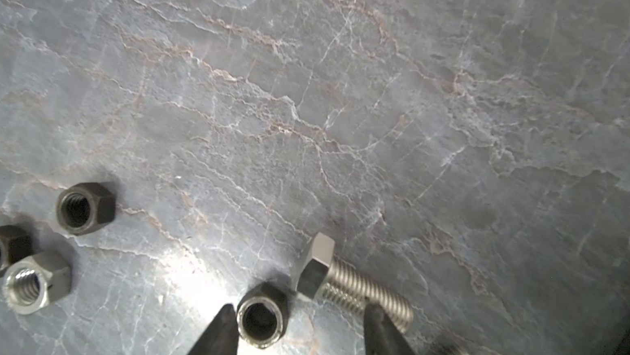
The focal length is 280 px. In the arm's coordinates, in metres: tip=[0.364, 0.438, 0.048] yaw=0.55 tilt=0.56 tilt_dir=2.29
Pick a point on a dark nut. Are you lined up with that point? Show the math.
Dark nut: pixel (262, 319)
Going straight down, the gripper lands at: (302, 296)
Offset right in the image ≈ -0.019 m
Offset up in the image ≈ -0.012 m
Image right, in the arm's axes = (cos(yaw), sin(yaw)) = (cos(0.55), sin(0.55)) = (0.853, 0.523)
Image up, in the arm's axes = (-sin(yaw), cos(yaw)) = (-0.523, 0.853)
Move = offset right * image right + offset up * image up = -0.019 * (0.853, 0.523) + (-0.012) * (-0.523, 0.853) = (-0.010, -0.020) m
New position = tip + move = (0.364, 0.438) + (-0.010, -0.020) = (0.354, 0.418) m
Distance to move = sqrt((-0.010)^2 + (-0.020)^2) = 0.022 m
Lined up (within 0.02 m)? 0.022 >= 0.02, so no
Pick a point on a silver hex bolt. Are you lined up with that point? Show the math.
Silver hex bolt: pixel (356, 288)
Going straight down, the gripper lands at: (302, 296)
Offset right in the image ≈ 0.023 m
Offset up in the image ≈ 0.003 m
Image right, in the arm's axes = (cos(yaw), sin(yaw)) = (cos(0.55), sin(0.55)) = (0.853, 0.523)
Image up, in the arm's axes = (-sin(yaw), cos(yaw)) = (-0.523, 0.853)
Move = offset right * image right + offset up * image up = 0.023 * (0.853, 0.523) + 0.003 * (-0.523, 0.853) = (0.018, 0.015) m
New position = tip + move = (0.364, 0.438) + (0.018, 0.015) = (0.382, 0.453) m
Distance to move = sqrt(0.018^2 + 0.015^2) = 0.023 m
Lined up (within 0.02 m)? 0.023 >= 0.02, so no
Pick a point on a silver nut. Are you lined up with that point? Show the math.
Silver nut: pixel (33, 283)
Going straight down, the gripper lands at: (302, 296)
Offset right in the image ≈ -0.136 m
Offset up in the image ≈ -0.001 m
Image right, in the arm's axes = (cos(yaw), sin(yaw)) = (cos(0.55), sin(0.55)) = (0.853, 0.523)
Image up, in the arm's axes = (-sin(yaw), cos(yaw)) = (-0.523, 0.853)
Move = offset right * image right + offset up * image up = -0.136 * (0.853, 0.523) + (-0.001) * (-0.523, 0.853) = (-0.115, -0.072) m
New position = tip + move = (0.364, 0.438) + (-0.115, -0.072) = (0.249, 0.366) m
Distance to move = sqrt((-0.115)^2 + (-0.072)^2) = 0.136 m
Lined up (within 0.02 m)? 0.136 >= 0.02, so no
